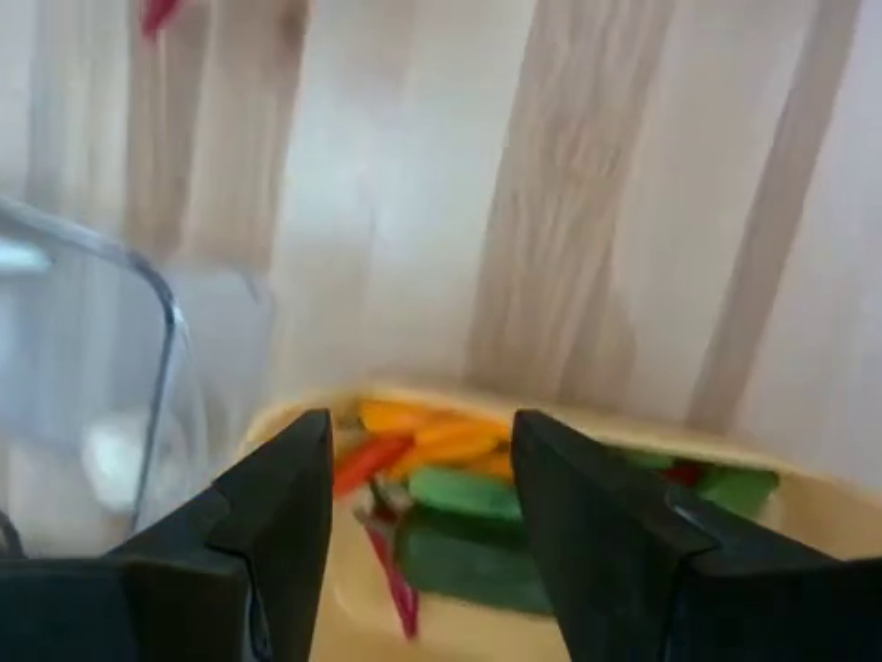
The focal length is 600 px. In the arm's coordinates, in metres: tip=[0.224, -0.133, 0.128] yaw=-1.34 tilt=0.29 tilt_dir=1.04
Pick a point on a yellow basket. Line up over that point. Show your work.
Yellow basket: at (803, 506)
Going straight down, the gripper lands at: (467, 335)
Gap right in the picture ≈ 0.119 m
Gap up in the picture ≈ -0.056 m
Picture right, in the arm's axes = (cos(yaw), sin(yaw)) = (cos(-1.34), sin(-1.34)) = (0.229, -0.973)
Picture up, in the arm's axes = (-sin(yaw), cos(yaw)) = (0.973, 0.229)
Move = gap right × picture right + gap up × picture up = 0.119 × (0.229, -0.973) + (-0.056) × (0.973, 0.229) = (-0.027, -0.129) m
Goal = tip + move = (0.224, -0.133) + (-0.027, -0.129) = (0.197, -0.262) m
Length of the move = √((-0.027)² + (-0.129)²) = 0.132 m
Lined up to begin with (within 0.02 m)? 0.132 ≥ 0.02, so no
